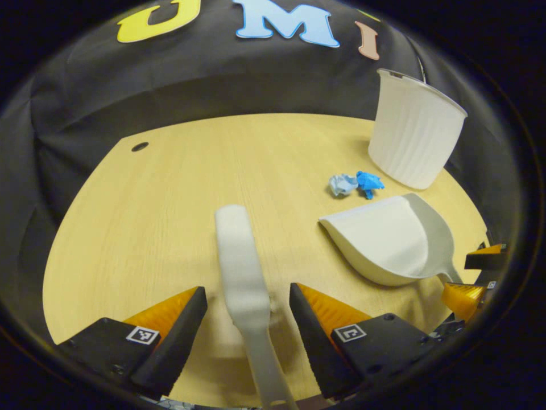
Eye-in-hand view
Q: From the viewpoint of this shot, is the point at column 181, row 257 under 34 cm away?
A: yep
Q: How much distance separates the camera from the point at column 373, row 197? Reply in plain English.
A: 32 cm.
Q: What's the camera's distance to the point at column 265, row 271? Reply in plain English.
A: 21 cm.
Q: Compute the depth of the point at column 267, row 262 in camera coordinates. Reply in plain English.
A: Looks like 21 cm.
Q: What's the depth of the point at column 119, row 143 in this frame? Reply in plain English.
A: Roughly 45 cm.
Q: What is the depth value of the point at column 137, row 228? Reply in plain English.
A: About 23 cm from the camera.
